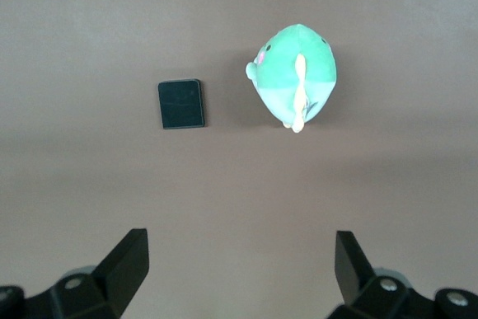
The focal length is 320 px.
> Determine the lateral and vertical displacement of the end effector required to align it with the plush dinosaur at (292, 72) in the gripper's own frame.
0.044 meters right, then 0.094 meters up
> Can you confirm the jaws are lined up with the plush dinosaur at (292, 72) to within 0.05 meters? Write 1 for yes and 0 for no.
0
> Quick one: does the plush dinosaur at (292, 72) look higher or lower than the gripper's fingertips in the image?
higher
